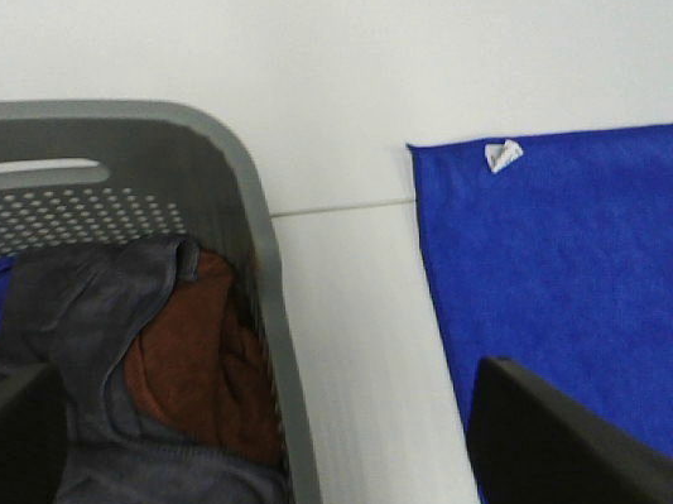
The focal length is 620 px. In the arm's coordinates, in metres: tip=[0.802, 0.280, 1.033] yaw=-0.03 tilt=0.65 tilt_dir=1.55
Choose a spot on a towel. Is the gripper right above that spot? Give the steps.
Towel: at (572, 255)
Where the gripper would land: (259, 418)
Gap right in the picture ≈ 0.216 m
Gap up in the picture ≈ 0.112 m
Picture right, in the arm's axes = (cos(yaw), sin(yaw)) = (cos(-0.03), sin(-0.03)) = (1.000, -0.030)
Picture up, in the arm's axes = (-sin(yaw), cos(yaw)) = (0.030, 1.000)
Move = gap right * picture right + gap up * picture up = 0.216 * (1.000, -0.030) + 0.112 * (0.030, 1.000) = (0.219, 0.106) m
Goal = tip + move = (0.802, 0.280) + (0.219, 0.106) = (1.021, 0.386) m
Distance to move = sqrt(0.219^2 + 0.106^2) = 0.243 m
Lined up (within 0.02 m)? 0.243 >= 0.02, so no
